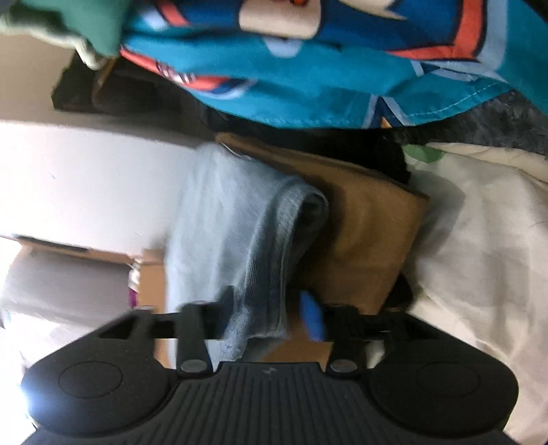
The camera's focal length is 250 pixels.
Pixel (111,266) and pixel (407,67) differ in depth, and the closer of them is pixel (407,67).
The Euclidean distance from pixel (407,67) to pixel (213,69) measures 4.4 in.
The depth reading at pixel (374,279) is 6.0 in.
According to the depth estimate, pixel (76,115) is 15.6 in from the camera.
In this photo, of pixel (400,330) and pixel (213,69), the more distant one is pixel (213,69).
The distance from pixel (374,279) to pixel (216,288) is 4.8 in.
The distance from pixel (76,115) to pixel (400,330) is 24.9 in.
